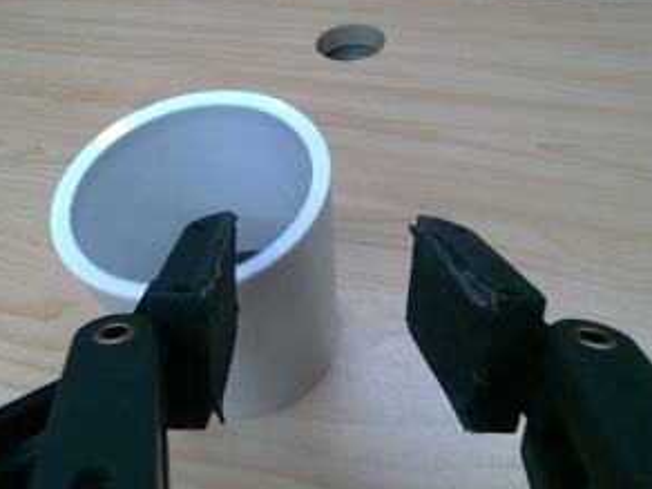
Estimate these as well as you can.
Question: quick check: point (336, 481) or point (487, 21) closer to cam?
1) point (336, 481) 2) point (487, 21)
Answer: 1

Question: Can you tell me whether point (43, 255) or point (273, 369) is closer to the camera?
1) point (43, 255) 2) point (273, 369)
Answer: 2

Question: Taking depth into account, what's the distance between point (336, 481) and point (396, 449)?
1) 2.5 cm 2) 5.0 cm
Answer: 1

Question: the camera and point (318, 465) less than 10 cm apart?
1) Yes 2) No
Answer: 2

